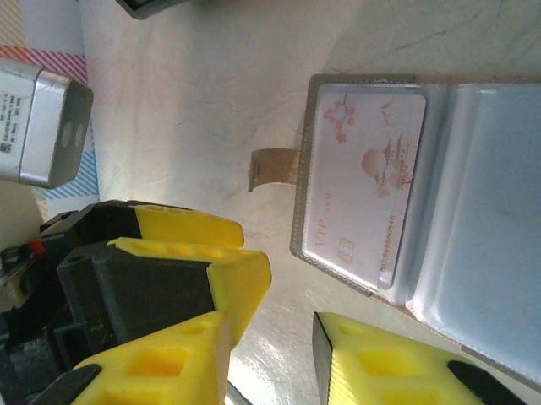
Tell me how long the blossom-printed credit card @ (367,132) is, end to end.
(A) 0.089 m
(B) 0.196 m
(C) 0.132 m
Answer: A
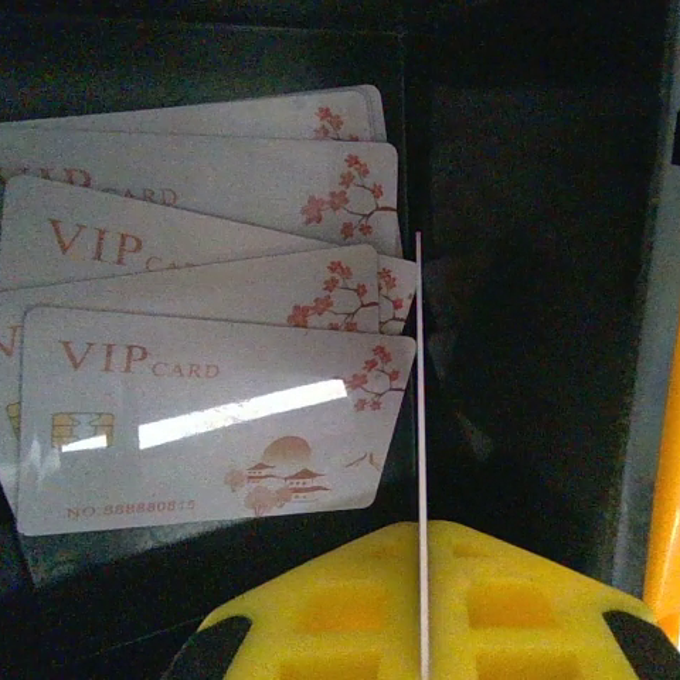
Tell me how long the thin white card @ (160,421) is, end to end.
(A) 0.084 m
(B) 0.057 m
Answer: A
